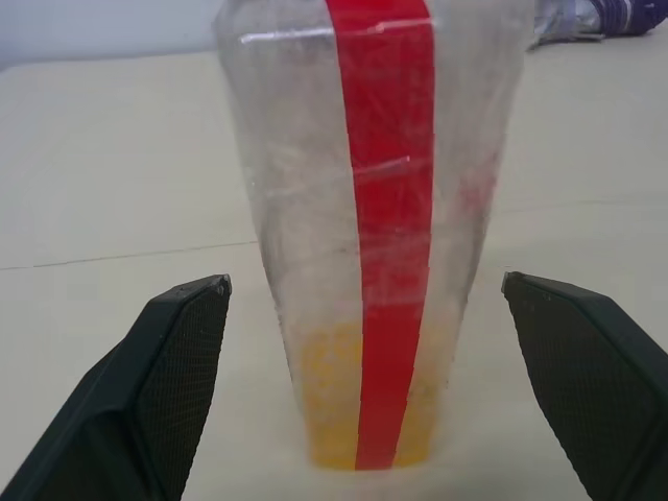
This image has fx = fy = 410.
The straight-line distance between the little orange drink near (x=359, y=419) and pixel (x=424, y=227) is 6 centimetres.
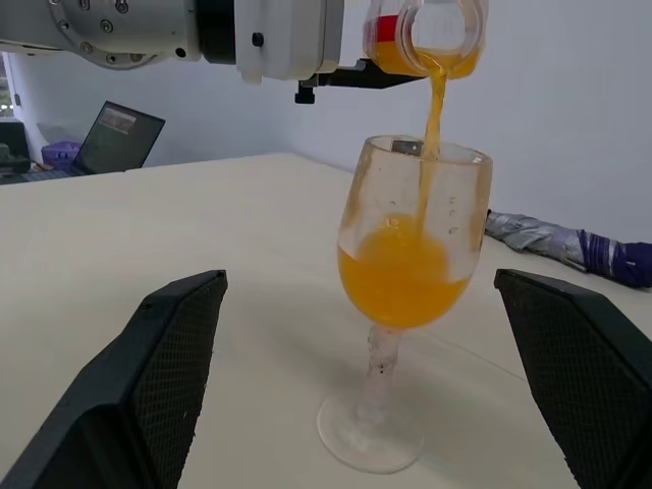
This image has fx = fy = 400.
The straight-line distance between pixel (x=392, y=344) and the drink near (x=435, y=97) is 14 centimetres.
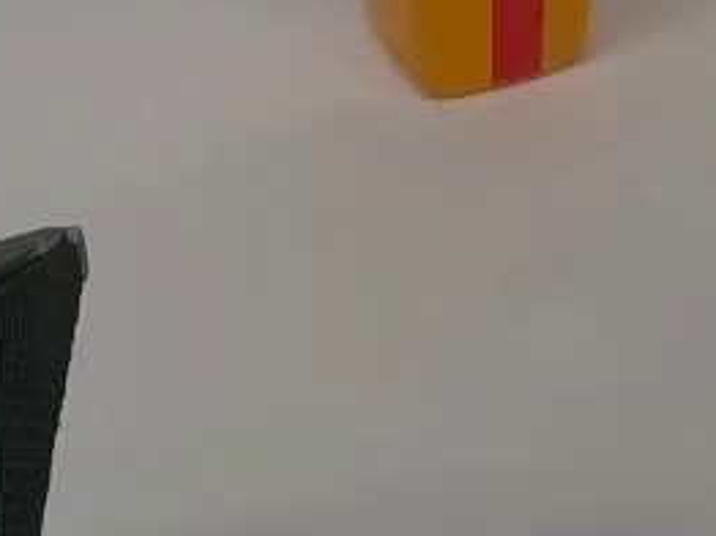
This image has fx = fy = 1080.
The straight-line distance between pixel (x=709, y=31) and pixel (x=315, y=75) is 9 centimetres.
